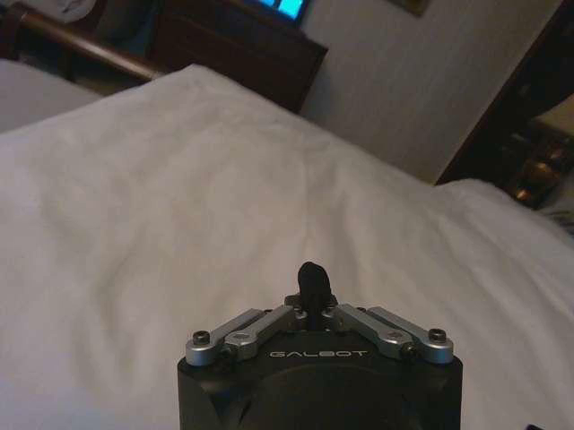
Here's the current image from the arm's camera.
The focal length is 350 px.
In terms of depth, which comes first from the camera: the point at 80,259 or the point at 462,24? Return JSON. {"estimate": "point at 80,259"}
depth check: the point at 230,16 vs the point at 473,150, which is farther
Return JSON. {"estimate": "point at 473,150"}
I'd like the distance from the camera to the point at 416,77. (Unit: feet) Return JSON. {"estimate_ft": 9.8}
